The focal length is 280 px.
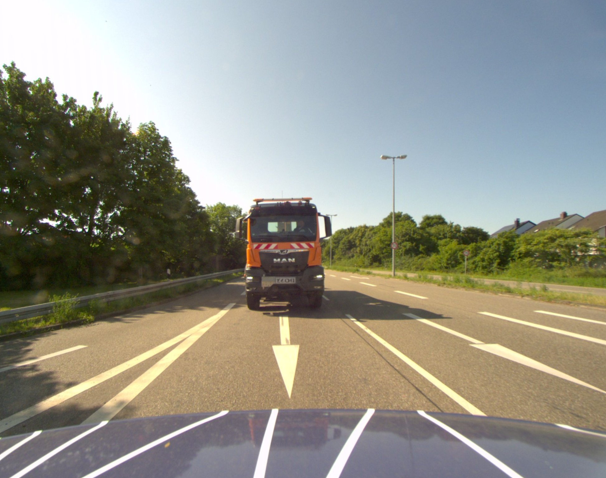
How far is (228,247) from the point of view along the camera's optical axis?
3955 centimetres

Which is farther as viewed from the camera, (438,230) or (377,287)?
(438,230)

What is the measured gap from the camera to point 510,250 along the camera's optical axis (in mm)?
33512

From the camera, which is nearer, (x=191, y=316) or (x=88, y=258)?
(x=191, y=316)

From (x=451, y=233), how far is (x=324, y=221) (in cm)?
5884

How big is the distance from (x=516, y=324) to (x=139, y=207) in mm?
20719

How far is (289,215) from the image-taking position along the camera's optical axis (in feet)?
29.0

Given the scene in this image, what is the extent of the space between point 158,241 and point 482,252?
115 ft

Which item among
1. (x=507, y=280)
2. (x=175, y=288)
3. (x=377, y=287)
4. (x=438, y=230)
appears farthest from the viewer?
(x=438, y=230)

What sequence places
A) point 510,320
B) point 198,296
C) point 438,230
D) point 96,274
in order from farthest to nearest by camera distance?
point 438,230 → point 96,274 → point 198,296 → point 510,320

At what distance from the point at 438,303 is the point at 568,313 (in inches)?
133

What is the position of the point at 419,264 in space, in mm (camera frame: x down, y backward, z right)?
(4189, -46514, 17972)

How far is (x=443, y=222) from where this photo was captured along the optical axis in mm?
67513

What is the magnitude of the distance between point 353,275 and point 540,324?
23.6 metres

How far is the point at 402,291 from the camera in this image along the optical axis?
14.9m

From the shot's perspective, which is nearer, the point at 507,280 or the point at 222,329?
the point at 222,329

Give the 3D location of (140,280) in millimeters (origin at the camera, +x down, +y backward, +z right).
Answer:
(2971, -19000, -11616)

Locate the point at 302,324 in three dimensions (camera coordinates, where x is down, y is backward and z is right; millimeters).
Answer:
(2305, -7453, -55)

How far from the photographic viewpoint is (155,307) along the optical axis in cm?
1039

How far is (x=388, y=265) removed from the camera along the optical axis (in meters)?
62.8

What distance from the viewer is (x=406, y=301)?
11610mm

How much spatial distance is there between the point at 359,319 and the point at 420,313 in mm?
2170

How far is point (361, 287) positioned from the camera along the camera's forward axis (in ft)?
57.9
